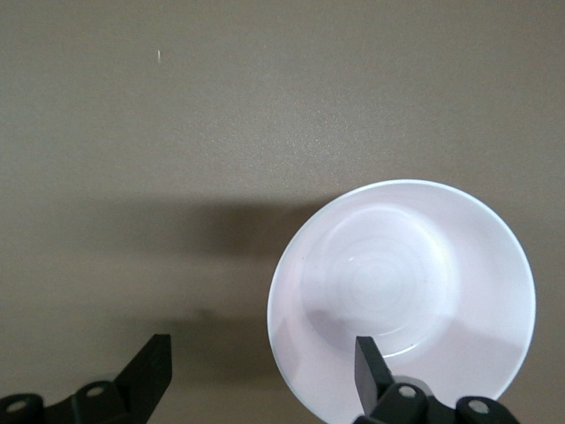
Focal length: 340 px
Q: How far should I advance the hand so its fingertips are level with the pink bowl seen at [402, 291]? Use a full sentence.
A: The along-axis distance from the fingertips to the pink bowl seen at [402, 291] works out to 0.032 metres.
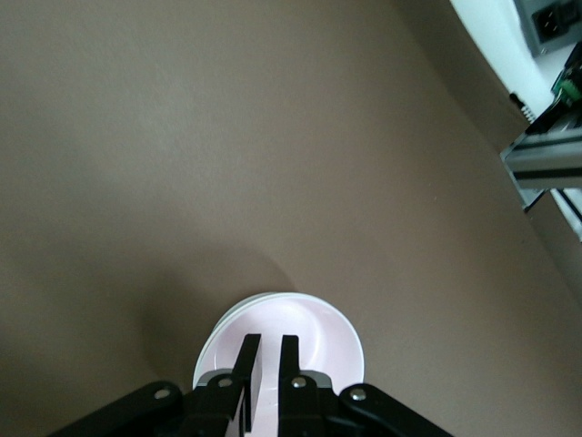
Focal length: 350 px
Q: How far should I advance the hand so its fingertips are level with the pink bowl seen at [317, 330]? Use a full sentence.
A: The along-axis distance from the fingertips to the pink bowl seen at [317, 330] works out to 0.103 metres.
